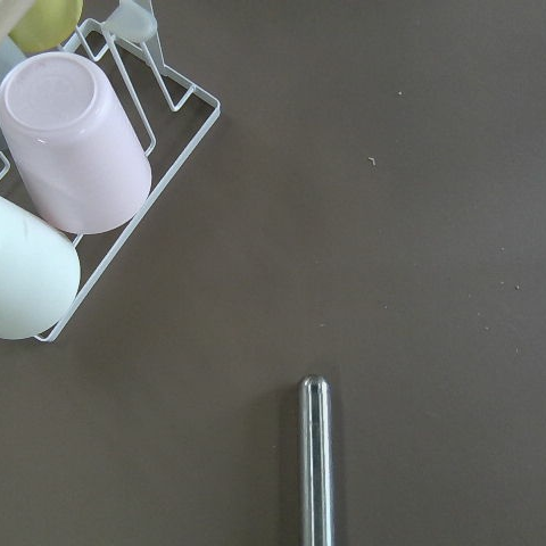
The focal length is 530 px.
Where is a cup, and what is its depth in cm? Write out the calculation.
Location: (81, 162)
Edge pixels: (29, 58), (114, 228)
Span in pixels = √((114 − 29)² + (228 − 58)²) = 190 px
Physical span ≈ 10.1 cm
Depth = focal length × physical span / span in pixels = 530 × 10.1 / 190 = 28.2 cm
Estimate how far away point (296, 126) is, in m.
0.432
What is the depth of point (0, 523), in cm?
37.9
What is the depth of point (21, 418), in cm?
39.1
